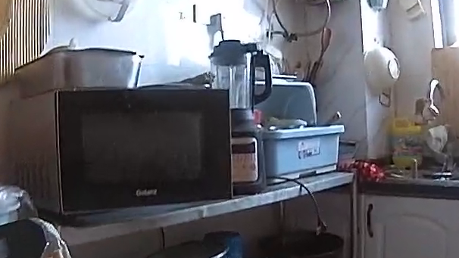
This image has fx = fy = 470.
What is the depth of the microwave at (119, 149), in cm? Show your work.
True size: about 25.7 cm
Edges: (116, 88), (123, 208)
Size in pixels = sqrt((123 - 116)^2 + (208 - 88)^2) = 120 px
Depth = focal length * true size / size in pixels = 470 * 25.7 / 120 = 100.7 cm
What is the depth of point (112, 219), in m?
0.987
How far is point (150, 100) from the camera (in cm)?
99.1
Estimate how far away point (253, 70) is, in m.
1.364
